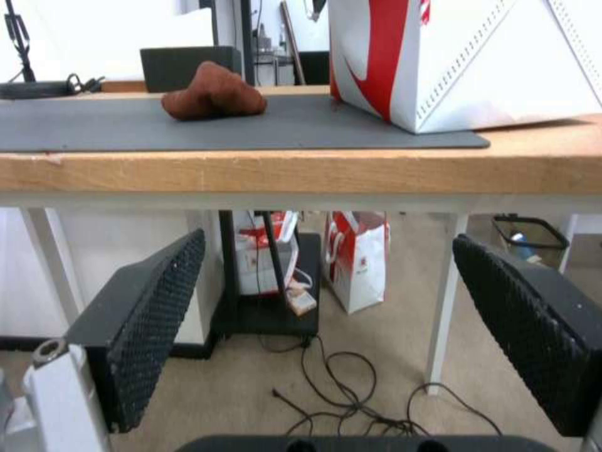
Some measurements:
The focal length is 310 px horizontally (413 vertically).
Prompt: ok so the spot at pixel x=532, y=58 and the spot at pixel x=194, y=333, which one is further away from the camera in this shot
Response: the spot at pixel x=194, y=333

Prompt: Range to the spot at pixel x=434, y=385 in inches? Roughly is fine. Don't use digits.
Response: forty-one inches

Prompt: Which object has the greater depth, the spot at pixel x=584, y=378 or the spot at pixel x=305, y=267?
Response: the spot at pixel x=305, y=267

